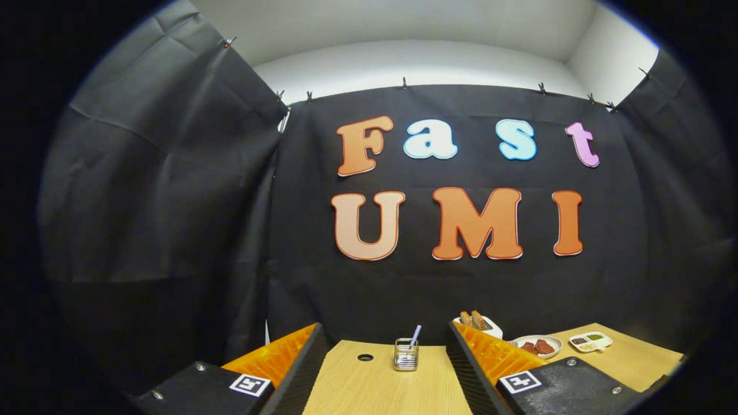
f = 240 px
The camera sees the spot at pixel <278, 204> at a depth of 40.1 in.
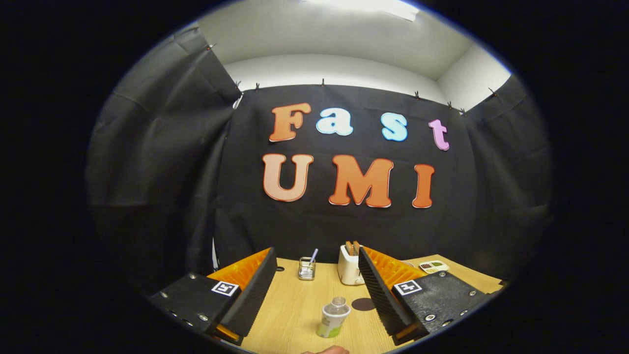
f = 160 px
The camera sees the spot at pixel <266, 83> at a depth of 43.8 in.
